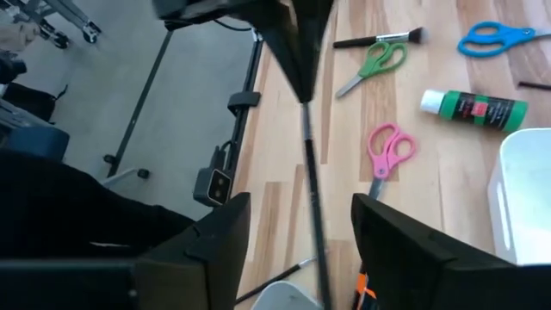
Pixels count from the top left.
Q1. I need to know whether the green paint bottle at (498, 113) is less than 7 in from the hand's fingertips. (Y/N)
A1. N.

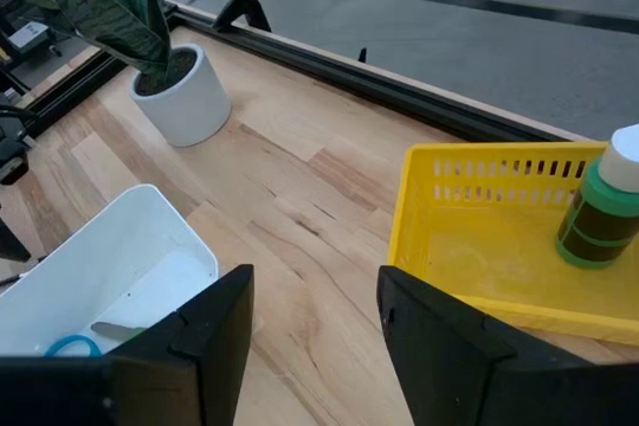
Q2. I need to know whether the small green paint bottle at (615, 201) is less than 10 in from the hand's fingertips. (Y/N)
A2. Y.

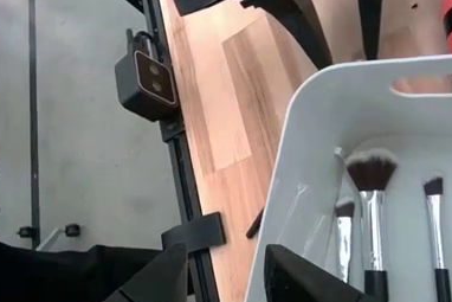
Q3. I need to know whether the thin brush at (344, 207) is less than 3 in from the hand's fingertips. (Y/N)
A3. N.

